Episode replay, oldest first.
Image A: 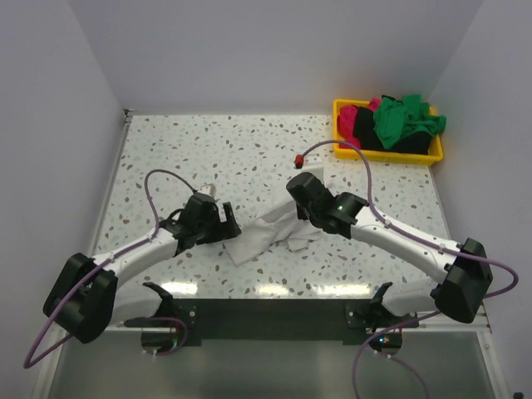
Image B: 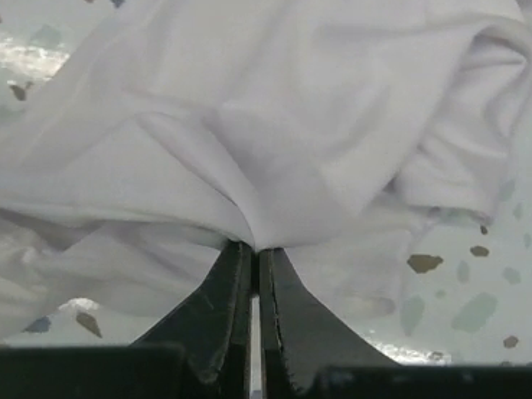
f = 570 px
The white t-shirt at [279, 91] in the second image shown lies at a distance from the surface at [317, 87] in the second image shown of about 2.0 cm.
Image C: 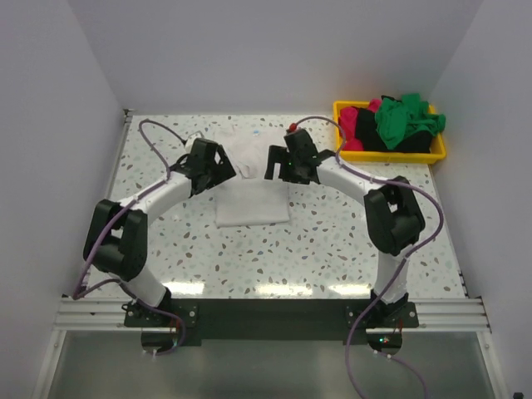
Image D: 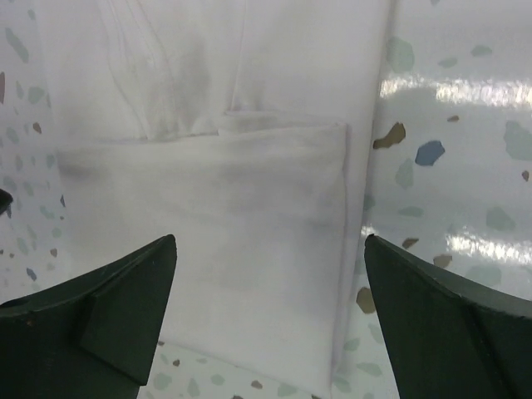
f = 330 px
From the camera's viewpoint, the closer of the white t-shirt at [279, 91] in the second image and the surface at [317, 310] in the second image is the surface at [317, 310] in the second image.
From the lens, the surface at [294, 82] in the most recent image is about 19.1 cm away.
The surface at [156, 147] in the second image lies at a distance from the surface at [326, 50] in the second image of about 10.2 cm.
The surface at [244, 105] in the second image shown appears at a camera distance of 29.0 cm.
